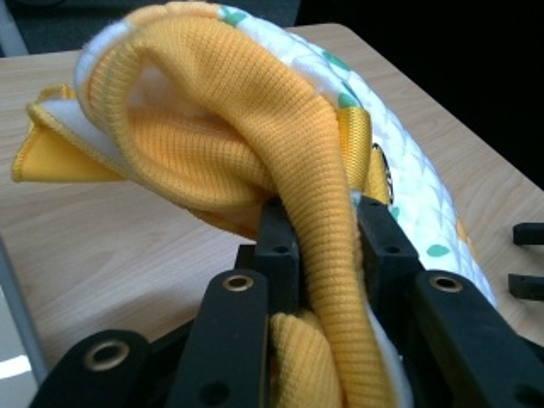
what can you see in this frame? A yellow ribbed cloth item with a quilted white leaf-print part, black gripper fingers, and a wood-look tabletop.
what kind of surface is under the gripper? It's a light wood-grain tabletop.
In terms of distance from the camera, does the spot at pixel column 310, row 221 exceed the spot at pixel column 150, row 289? no
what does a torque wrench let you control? How tightly a bolt is turned
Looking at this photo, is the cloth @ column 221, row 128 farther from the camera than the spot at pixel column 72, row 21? no
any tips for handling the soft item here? Pinch a thick fold firmly and lift slowly, since the fabric is floppy and may droop or snag on the fingers.
